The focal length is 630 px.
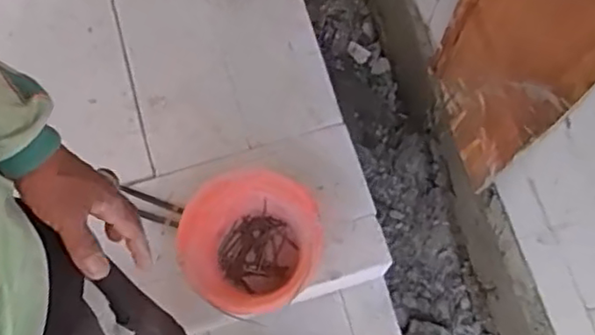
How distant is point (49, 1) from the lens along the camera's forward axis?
131.0cm

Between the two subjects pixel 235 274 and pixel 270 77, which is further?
pixel 270 77

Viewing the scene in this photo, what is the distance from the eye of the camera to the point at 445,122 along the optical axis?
1.466 m

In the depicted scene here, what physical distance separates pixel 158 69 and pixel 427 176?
0.811m

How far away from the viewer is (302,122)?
4.190 feet

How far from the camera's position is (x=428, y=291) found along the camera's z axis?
171.7cm

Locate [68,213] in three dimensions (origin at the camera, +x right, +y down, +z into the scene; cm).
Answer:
(-18.9, 3.8, 52.0)

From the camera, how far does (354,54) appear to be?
194.5 centimetres

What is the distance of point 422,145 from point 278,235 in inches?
27.85

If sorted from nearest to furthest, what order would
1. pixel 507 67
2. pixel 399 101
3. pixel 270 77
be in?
1. pixel 507 67
2. pixel 270 77
3. pixel 399 101

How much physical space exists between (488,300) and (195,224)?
89.9cm

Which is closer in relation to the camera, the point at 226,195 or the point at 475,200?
the point at 226,195

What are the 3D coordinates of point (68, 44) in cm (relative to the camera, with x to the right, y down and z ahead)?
(-47.0, -25.3, 129.6)

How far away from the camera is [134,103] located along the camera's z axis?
1.294 meters

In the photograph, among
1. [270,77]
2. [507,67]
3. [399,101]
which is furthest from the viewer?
[399,101]

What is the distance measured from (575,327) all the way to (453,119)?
0.507 meters

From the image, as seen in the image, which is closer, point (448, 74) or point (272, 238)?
point (272, 238)

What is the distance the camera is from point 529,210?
1.216m

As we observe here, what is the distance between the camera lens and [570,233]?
1084 mm

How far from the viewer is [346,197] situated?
1.230 meters

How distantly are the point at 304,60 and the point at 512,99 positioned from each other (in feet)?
1.409

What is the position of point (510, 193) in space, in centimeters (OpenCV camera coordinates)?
(42.6, 5.2, 126.1)

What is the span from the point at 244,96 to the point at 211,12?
0.689 feet
